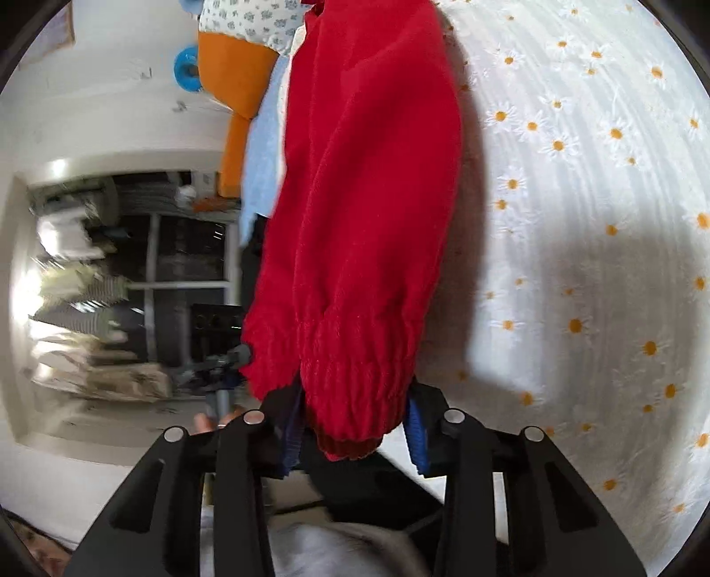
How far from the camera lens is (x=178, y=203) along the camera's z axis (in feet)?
7.677

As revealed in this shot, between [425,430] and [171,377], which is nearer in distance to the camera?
[425,430]

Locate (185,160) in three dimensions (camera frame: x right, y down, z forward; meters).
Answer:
(-1.026, -0.818, 1.262)

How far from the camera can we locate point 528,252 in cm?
11.0

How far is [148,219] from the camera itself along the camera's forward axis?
2265mm

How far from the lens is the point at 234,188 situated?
1089 mm

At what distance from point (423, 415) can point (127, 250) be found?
3.240 m

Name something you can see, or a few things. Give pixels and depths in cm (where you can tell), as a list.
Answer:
- blue cloth [262,155]: 87.1 cm
- bedspread [577,222]
- ribbed hem [350,377]: 9.7 cm

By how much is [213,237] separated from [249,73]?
2295 millimetres

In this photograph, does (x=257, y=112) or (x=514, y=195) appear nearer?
(x=514, y=195)

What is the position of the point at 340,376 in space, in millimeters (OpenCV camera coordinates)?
(-5, 30, 97)

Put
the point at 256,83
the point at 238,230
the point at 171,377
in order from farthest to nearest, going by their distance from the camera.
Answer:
the point at 238,230 > the point at 171,377 > the point at 256,83

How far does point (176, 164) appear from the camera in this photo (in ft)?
4.233

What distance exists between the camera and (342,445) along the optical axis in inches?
3.87

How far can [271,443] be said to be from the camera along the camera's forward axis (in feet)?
0.239

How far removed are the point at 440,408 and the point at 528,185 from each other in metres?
0.109

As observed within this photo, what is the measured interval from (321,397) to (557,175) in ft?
0.460

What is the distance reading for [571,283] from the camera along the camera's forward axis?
0.305ft
